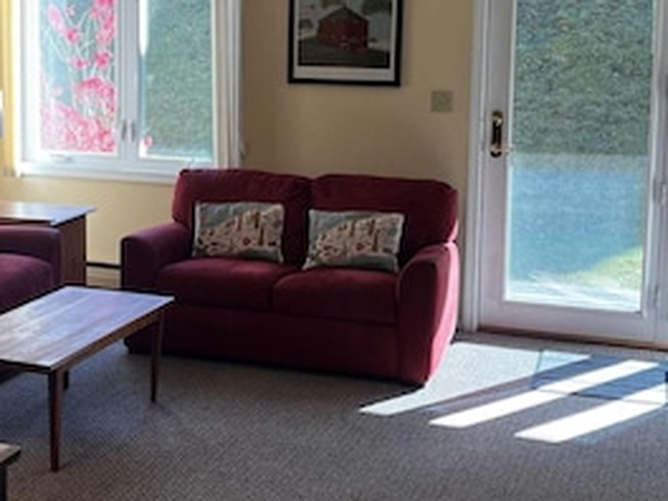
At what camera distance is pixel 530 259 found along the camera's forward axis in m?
6.20

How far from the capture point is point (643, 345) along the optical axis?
6.07 m

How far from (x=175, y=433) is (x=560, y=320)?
7.58 ft

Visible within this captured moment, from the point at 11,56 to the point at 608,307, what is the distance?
3.51 metres

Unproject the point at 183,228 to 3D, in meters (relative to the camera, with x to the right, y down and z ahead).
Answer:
(-0.75, -0.11, 5.93)

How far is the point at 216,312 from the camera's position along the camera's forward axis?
5.53 metres

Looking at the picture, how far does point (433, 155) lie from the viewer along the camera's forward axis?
6171mm

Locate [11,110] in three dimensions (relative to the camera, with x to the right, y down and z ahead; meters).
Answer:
(-1.88, -0.82, 6.78)

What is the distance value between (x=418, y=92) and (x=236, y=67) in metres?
0.97

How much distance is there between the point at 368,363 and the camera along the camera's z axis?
540 cm

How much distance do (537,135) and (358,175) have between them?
897 mm

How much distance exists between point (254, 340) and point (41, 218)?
123 centimetres

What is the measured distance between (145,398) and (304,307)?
32.8 inches

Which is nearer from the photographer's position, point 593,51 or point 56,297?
point 56,297

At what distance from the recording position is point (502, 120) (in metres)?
6.06

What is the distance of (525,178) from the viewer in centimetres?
611

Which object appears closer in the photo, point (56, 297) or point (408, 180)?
point (56, 297)

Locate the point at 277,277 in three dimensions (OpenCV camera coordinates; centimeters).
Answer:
(-27, 12, 556)

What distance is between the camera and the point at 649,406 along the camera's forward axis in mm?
5232

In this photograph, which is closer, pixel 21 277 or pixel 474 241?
pixel 21 277

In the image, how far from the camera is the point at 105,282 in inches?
265
